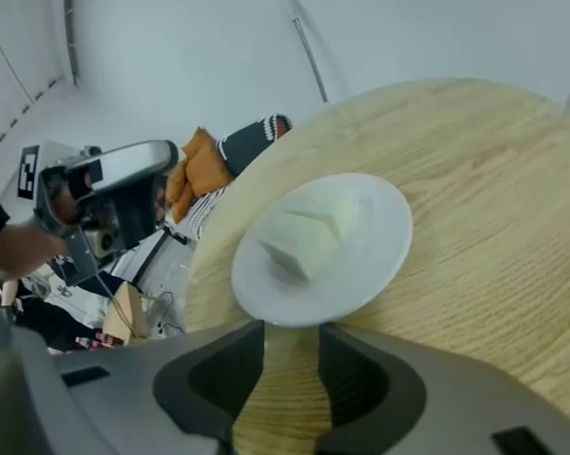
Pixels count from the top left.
i need the depth for the spot at (411, 320)
Report lengths in inches.

3.0

Which is further off, the spot at (431, 275) or the spot at (172, 186)?

spot at (172, 186)

Camera-to-spot at (158, 276) range? Report lengths in inches.

72.0

closer one? the spot at (448, 293) / the spot at (227, 215)

spot at (448, 293)

Depth of the spot at (201, 228) from the viewer? Report lengths in inches.

43.7

What distance is there between the spot at (158, 276) and the spot at (172, 186)? Report lengths in inches.

43.6

Can you measure the spot at (448, 293) to the spot at (411, 320)? Report lengths in inches.

1.0

